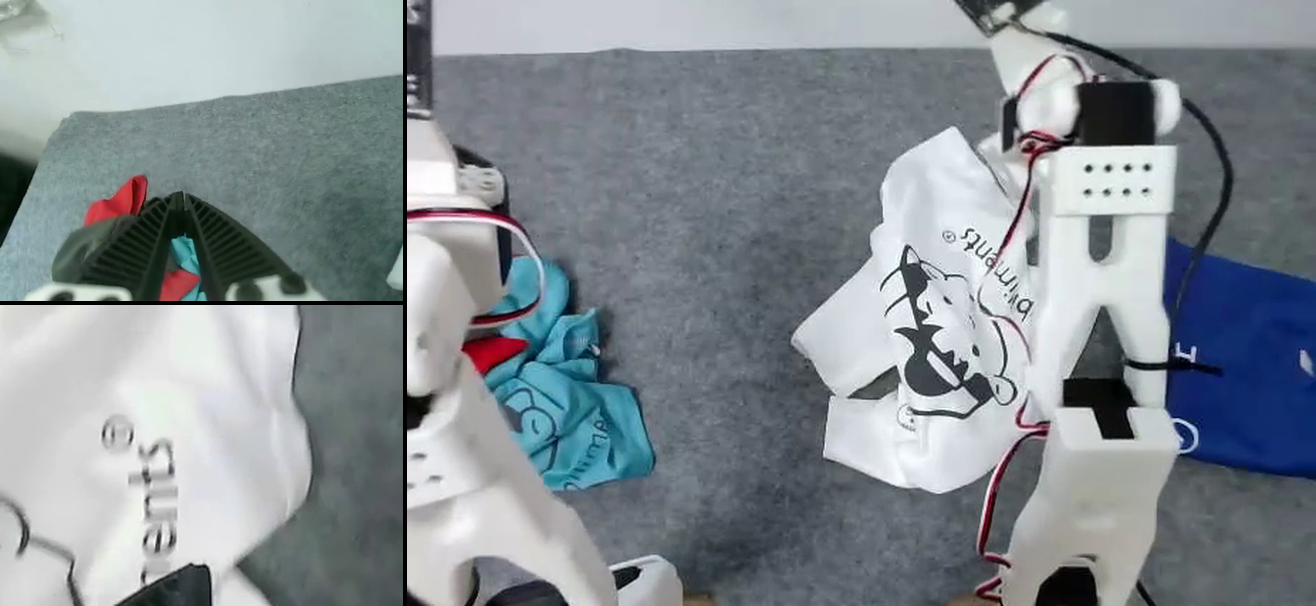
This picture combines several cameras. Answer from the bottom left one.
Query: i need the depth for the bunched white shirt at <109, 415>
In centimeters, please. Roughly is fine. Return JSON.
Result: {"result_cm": 27}
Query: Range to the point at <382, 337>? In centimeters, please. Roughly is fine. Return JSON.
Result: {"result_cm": 29}
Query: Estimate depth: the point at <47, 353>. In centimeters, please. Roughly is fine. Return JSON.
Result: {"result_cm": 27}
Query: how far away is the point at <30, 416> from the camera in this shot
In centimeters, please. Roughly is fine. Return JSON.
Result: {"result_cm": 26}
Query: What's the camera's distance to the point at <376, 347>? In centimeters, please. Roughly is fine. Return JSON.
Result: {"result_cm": 29}
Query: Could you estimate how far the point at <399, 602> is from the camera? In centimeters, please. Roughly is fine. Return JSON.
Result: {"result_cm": 29}
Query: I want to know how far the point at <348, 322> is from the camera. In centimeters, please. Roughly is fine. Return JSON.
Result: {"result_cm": 29}
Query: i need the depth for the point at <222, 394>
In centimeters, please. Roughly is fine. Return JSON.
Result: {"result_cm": 28}
